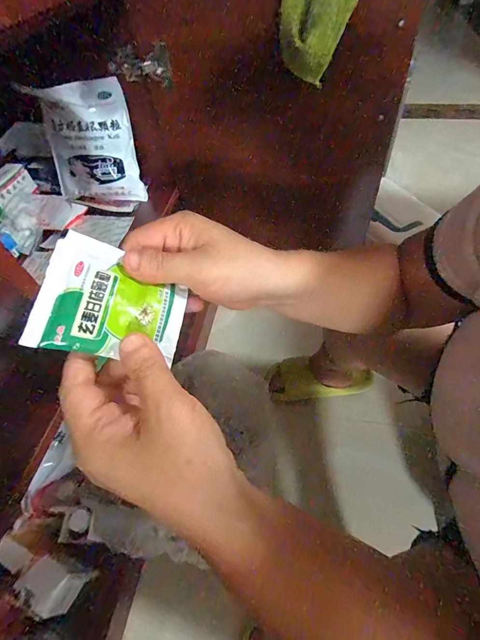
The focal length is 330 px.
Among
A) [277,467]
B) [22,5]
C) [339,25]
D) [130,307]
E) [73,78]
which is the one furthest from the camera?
[277,467]

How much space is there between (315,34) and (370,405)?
2.454 feet

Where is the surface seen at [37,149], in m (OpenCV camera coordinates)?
(-0.403, -0.341, 0.656)

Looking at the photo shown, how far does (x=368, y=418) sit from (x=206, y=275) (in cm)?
72.8

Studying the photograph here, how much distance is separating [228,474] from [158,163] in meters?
0.616

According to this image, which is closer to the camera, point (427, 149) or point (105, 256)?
point (105, 256)

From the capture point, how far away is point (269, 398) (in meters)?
0.807

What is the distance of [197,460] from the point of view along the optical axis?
7.02 inches

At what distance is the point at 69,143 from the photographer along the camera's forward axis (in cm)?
59.7

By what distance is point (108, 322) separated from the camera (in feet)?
0.659

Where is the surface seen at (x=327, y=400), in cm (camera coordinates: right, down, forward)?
(21.4, 19.2, 81.9)

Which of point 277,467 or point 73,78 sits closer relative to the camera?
point 73,78

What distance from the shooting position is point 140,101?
1.814 ft

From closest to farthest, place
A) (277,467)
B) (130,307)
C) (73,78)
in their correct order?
1. (130,307)
2. (73,78)
3. (277,467)

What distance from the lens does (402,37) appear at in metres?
0.430

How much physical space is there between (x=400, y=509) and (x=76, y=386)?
2.545 ft

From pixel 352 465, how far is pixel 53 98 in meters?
0.946

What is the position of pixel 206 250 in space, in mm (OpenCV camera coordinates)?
(-22, -47, 218)

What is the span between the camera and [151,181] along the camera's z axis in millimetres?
656

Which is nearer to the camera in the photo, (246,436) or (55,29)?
(55,29)

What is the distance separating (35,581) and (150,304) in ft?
1.764

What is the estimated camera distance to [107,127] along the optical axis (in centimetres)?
58.4

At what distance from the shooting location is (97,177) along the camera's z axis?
0.632 metres
